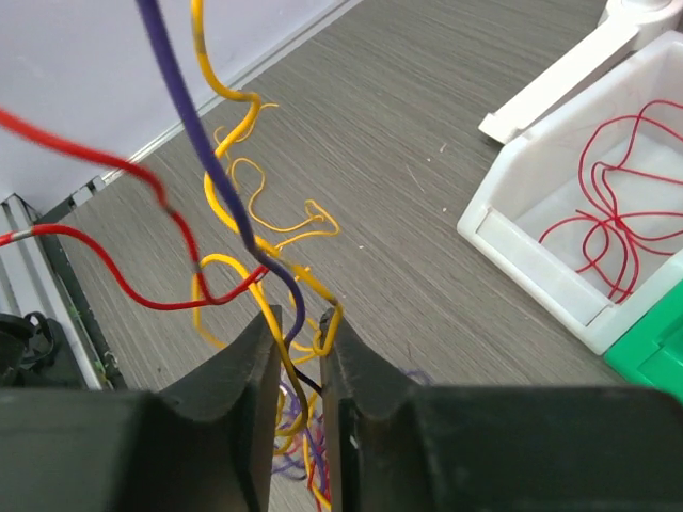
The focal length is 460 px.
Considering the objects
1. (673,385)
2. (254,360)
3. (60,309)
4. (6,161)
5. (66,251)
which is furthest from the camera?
(6,161)

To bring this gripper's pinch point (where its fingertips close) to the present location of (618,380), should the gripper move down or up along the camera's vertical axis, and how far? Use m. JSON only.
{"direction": "down", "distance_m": 0.055}

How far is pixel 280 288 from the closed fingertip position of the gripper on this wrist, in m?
0.229

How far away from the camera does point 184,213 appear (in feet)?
1.457

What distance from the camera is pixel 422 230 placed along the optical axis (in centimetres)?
37.3

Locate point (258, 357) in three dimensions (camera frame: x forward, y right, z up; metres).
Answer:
(0.098, -0.018, -0.022)

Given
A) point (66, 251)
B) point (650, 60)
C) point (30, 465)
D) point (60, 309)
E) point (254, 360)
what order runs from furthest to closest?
1. point (66, 251)
2. point (60, 309)
3. point (650, 60)
4. point (254, 360)
5. point (30, 465)

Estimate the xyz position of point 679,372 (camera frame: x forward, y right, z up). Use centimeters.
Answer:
(24.5, 17.1, -6.0)

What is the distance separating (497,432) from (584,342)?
281 mm

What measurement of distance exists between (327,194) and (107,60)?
0.313m

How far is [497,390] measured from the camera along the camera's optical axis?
0.036 metres

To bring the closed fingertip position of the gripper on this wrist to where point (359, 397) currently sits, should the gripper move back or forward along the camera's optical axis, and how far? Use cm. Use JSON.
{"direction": "back", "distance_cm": 7.3}

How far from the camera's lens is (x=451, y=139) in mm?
416

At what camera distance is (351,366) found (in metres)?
0.093

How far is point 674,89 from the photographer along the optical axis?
1.068ft

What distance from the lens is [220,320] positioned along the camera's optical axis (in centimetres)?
37.1

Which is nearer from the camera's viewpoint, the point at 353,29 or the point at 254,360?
the point at 254,360

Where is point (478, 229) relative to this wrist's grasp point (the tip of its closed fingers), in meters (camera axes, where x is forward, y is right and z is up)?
(0.173, 0.107, 0.038)

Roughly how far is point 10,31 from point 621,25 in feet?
1.847

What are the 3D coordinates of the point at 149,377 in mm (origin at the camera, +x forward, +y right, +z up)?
(358, -153, -97)

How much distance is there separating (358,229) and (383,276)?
2.01 inches

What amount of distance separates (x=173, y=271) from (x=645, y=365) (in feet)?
1.156

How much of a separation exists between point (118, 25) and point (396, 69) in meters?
0.306

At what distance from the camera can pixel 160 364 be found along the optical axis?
36.2 centimetres

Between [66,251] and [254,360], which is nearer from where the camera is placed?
[254,360]

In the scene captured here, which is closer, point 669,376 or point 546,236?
point 669,376

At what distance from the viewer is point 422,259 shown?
1.182 ft
